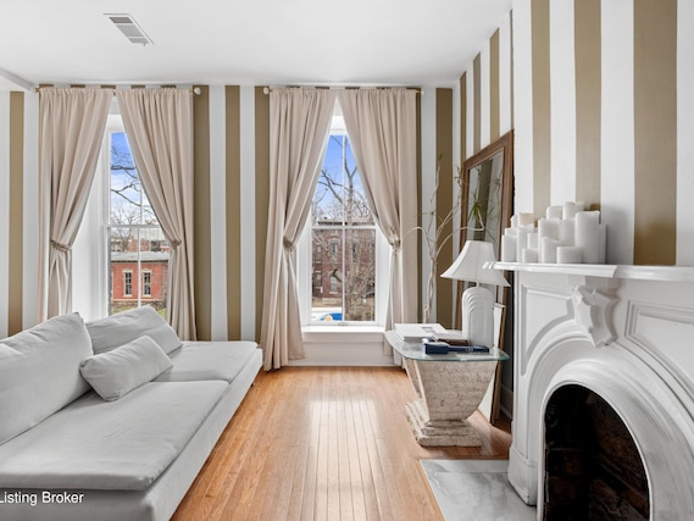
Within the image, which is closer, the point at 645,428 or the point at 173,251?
the point at 645,428

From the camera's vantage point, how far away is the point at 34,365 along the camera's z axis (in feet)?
6.85

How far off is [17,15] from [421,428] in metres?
4.01

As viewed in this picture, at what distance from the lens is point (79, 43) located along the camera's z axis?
3.57 metres

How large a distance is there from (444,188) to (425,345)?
2.35 meters

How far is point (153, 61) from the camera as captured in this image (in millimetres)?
3918

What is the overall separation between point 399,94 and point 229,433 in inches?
135

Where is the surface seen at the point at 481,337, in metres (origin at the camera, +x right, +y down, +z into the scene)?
(0.84, 0.48, 2.80)

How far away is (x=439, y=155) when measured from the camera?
178 inches

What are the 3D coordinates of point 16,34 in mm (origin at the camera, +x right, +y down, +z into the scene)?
(-2588, -1767, 3417)

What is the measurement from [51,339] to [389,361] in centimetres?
304

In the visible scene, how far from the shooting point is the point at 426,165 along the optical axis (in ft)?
14.9

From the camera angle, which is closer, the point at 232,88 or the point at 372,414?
the point at 372,414

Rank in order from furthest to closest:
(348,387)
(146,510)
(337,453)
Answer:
1. (348,387)
2. (337,453)
3. (146,510)

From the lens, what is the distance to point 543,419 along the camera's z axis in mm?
1958

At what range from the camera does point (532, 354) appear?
216 cm

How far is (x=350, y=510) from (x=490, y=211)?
2.35 metres

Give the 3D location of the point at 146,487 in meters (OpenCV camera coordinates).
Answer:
(-0.74, 0.84, 1.63)

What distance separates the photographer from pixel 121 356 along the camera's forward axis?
2607 mm

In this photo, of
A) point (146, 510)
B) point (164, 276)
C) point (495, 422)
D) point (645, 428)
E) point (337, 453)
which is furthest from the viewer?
point (164, 276)

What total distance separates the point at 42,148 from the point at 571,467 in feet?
16.7

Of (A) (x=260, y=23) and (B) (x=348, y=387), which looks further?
(B) (x=348, y=387)

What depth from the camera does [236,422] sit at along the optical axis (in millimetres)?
3078
